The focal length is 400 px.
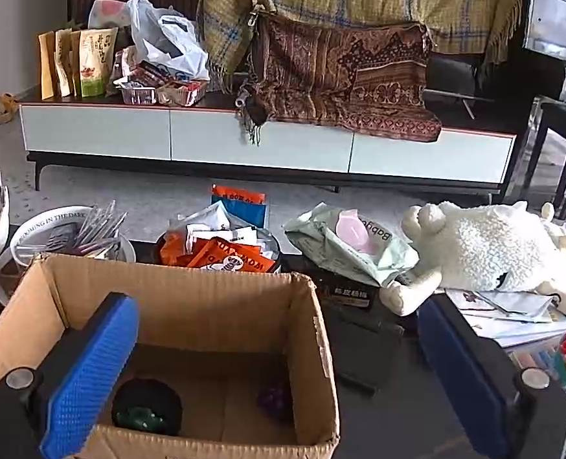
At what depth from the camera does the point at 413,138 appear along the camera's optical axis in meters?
1.347

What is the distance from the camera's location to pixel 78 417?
0.083 m

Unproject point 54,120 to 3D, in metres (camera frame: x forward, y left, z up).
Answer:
(1.315, 0.888, 0.400)

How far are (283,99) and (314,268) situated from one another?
1.040 m

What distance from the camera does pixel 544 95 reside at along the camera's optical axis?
1.185m

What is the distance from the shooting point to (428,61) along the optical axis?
143.7 centimetres

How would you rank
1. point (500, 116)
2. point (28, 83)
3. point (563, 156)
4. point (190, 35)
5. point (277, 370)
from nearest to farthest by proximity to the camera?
point (277, 370)
point (190, 35)
point (500, 116)
point (563, 156)
point (28, 83)

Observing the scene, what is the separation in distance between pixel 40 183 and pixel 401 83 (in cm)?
159.0

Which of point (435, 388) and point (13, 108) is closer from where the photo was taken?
point (435, 388)

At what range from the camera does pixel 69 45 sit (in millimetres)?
1290

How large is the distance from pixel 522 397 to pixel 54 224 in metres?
0.566

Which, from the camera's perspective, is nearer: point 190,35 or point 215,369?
point 215,369

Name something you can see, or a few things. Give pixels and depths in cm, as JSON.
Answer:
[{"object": "open cardboard box", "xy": [219, 298], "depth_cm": 31.6}, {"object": "wipes pack", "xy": [345, 237], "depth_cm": 45.9}, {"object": "white plush sheep", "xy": [491, 247], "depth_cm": 45.1}]

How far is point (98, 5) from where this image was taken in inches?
55.01

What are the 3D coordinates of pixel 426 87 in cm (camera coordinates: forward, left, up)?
(150.1, -60.0, 57.7)

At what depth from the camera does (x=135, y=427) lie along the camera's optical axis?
28.4 cm

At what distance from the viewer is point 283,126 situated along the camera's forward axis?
4.375ft

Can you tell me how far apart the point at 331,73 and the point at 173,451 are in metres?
1.467
